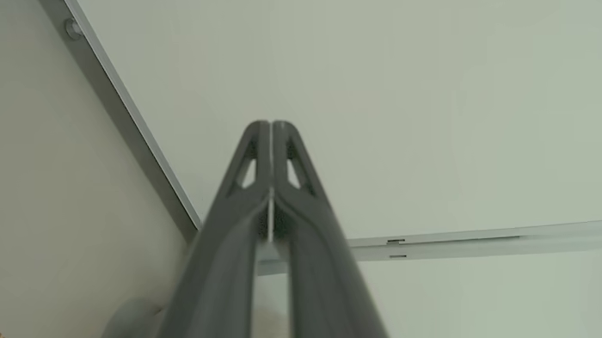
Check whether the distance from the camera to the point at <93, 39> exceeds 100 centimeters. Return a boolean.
false
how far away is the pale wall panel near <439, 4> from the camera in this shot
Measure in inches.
21.7 inches
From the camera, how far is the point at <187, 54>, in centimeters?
62.8 centimeters
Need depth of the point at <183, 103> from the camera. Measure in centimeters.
69.3 centimeters
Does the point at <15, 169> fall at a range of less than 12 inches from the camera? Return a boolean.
false
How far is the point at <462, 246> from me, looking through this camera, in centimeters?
90.0 centimeters
